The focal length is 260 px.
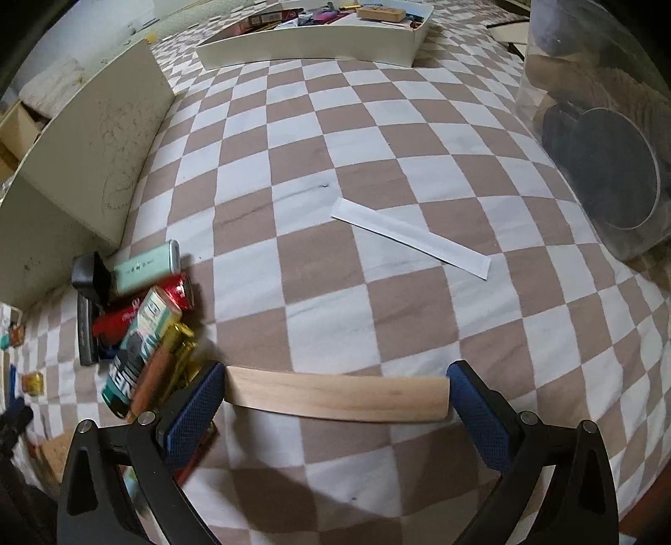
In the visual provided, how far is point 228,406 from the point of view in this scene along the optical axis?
0.11m

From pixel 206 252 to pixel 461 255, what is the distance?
5.63 inches

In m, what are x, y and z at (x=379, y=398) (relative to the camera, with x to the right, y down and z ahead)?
(0.017, 0.046, 0.101)

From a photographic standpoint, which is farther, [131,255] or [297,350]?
[131,255]

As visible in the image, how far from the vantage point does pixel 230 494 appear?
93 mm

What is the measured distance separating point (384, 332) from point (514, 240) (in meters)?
0.10

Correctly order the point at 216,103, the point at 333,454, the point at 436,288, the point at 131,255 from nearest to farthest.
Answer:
1. the point at 333,454
2. the point at 436,288
3. the point at 131,255
4. the point at 216,103

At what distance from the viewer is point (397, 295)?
0.12m

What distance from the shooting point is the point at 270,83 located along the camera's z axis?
0.20m

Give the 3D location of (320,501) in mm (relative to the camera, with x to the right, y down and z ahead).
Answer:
(-8, 100, 91)

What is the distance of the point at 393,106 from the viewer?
0.17 metres

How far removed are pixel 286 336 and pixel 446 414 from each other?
81 mm

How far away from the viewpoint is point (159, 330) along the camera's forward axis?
3.99 inches

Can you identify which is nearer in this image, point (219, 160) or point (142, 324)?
point (142, 324)

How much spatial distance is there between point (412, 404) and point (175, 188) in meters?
0.21

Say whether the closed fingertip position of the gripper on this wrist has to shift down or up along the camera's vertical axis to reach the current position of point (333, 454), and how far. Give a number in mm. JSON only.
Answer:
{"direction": "down", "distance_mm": 38}

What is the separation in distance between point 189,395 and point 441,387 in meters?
0.10

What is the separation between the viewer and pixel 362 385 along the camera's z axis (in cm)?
10.3

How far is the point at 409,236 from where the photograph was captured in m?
0.13

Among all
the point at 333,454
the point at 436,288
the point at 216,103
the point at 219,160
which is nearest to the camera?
the point at 333,454

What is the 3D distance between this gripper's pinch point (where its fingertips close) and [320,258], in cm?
5.2

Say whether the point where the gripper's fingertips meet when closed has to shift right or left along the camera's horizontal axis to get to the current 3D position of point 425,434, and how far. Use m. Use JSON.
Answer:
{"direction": "right", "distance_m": 0.038}

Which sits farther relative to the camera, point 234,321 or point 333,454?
point 234,321

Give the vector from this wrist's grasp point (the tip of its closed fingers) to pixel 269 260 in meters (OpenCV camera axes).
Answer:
(-0.037, -0.051, 0.003)

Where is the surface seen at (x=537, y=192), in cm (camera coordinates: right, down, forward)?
(14.5, -7.0, 13.8)

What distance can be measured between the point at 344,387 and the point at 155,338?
0.301 ft

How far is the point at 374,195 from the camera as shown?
5.53 inches
